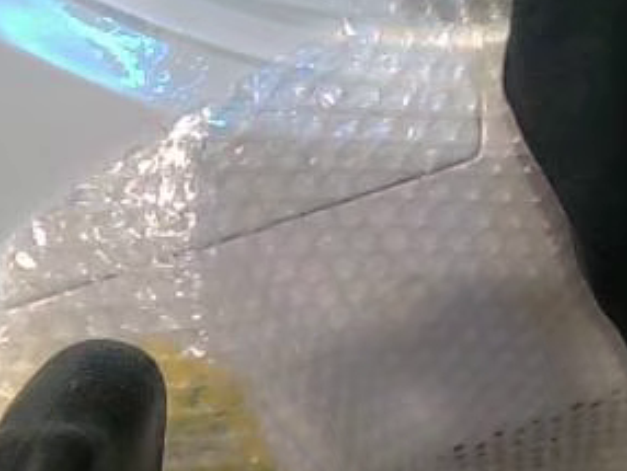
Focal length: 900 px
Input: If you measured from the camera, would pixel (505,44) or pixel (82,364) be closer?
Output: Pixel (82,364)
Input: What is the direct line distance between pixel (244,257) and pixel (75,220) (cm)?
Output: Approx. 4.5 cm
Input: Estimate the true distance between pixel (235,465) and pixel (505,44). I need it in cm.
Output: Approx. 14.4 cm
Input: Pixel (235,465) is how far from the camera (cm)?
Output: Approx. 26.1 cm
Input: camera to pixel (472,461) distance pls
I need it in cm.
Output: Approx. 28.2 cm
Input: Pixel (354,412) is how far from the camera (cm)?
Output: Approx. 26.2 cm
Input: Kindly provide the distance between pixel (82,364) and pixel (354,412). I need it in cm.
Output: Approx. 18.1 cm
